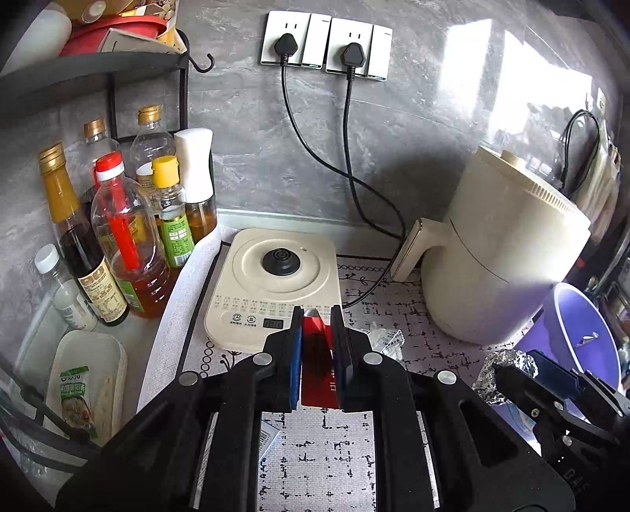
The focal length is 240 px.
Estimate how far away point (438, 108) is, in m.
0.297
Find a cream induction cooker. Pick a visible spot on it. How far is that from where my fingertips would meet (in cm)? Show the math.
Where the fingertips would meet: at (313, 315), depth ~ 13.1 cm
Cream induction cooker: at (272, 271), depth ~ 34.1 cm
Ahead = object depth - fingertip depth = 34.1 - 13.1 = 21.0 cm
Right of the fingertips ~ -6.0 cm
Down from the fingertips ~ -0.9 cm
Straight-line distance = sqrt(ahead**2 + right**2 + down**2) = sqrt(21.0**2 + (-6.0)**2 + (-0.9)**2) = 21.9 cm
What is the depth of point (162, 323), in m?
0.236
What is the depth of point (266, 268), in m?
0.344
